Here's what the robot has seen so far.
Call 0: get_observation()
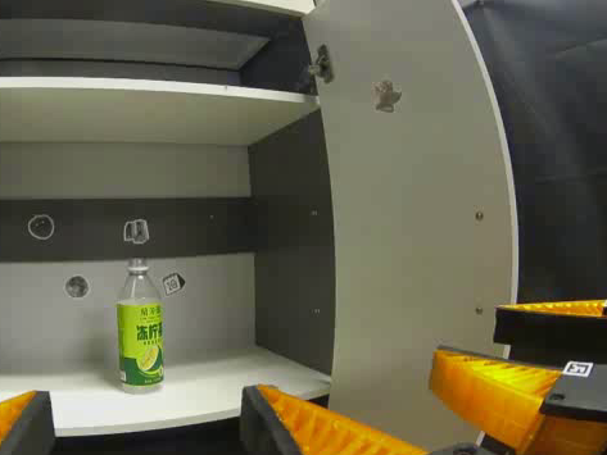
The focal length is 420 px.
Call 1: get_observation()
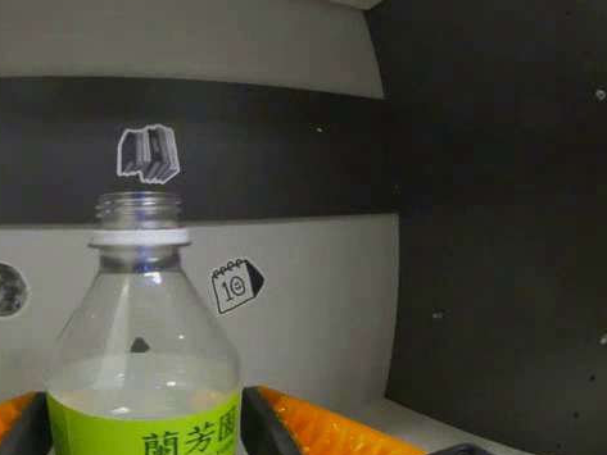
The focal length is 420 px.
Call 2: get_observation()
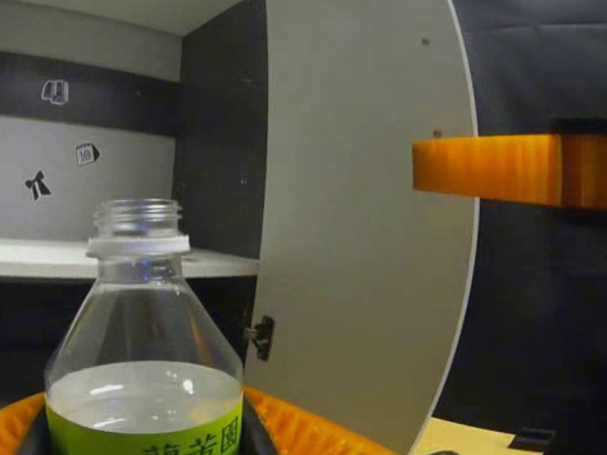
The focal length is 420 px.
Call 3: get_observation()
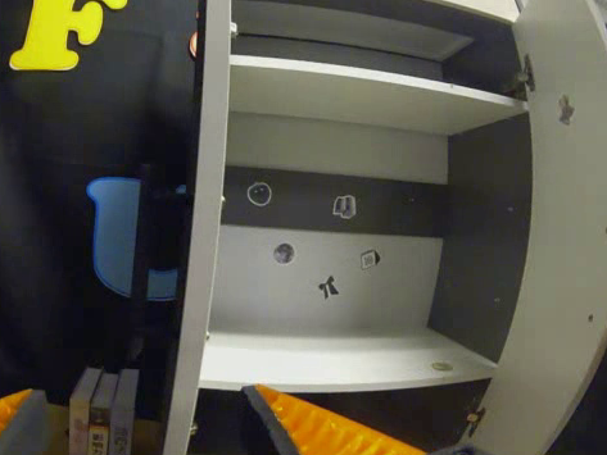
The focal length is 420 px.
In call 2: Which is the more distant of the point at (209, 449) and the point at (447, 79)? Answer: The point at (447, 79) is deeper.
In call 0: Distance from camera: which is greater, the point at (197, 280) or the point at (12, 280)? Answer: The point at (197, 280) lies farther out.
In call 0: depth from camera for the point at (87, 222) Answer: Roughly 24.4 inches.
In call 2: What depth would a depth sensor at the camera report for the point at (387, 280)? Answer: It's about 15.0 inches away.
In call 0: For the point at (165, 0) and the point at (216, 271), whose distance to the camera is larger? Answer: The point at (216, 271), by depth.
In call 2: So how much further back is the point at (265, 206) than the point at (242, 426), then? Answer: I'd say 14.8 inches.
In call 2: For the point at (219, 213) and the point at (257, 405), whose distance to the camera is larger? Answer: The point at (219, 213) is further.
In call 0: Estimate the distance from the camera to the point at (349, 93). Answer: That's 20.1 inches.
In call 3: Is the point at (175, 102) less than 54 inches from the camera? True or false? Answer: True.
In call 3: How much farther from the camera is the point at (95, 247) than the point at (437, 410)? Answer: My estimate is 5.0 inches.
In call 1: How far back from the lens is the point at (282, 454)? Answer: Maybe 4.2 inches.
